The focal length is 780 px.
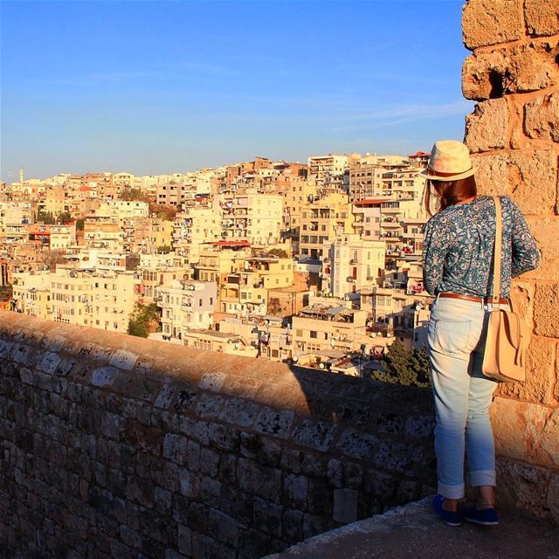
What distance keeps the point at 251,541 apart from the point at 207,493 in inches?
15.8

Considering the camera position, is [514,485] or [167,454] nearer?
[514,485]

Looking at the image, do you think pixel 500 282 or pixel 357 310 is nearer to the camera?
pixel 500 282

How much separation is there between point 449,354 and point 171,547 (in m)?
2.31

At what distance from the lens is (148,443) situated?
459cm

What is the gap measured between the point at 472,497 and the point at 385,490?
0.54 meters

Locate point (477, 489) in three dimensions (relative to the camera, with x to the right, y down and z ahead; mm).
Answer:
(726, 770, 2857)

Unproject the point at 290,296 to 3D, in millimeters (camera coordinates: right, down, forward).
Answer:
(756, 1180, 53969)

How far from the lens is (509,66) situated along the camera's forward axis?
3.07 m

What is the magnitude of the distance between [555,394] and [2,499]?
171 inches

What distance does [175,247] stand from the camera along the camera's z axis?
77.9 metres

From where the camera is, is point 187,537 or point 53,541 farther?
point 53,541

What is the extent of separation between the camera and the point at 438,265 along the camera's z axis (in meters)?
2.86

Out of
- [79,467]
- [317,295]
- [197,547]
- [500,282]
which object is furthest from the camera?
[317,295]

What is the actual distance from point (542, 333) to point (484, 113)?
2.98 ft

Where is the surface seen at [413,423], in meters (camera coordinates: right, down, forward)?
(0.60, 0.65, 3.51)

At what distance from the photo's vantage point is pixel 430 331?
9.46 ft

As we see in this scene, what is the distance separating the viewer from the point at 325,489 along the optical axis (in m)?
3.64

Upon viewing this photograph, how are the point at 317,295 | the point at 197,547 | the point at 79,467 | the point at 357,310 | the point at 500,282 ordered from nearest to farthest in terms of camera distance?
the point at 500,282
the point at 197,547
the point at 79,467
the point at 357,310
the point at 317,295

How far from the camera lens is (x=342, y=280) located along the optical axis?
53969 millimetres

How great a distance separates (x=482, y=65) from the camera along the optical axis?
123 inches

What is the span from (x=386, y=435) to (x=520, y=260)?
110 cm

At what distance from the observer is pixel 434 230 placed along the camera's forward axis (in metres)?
2.84
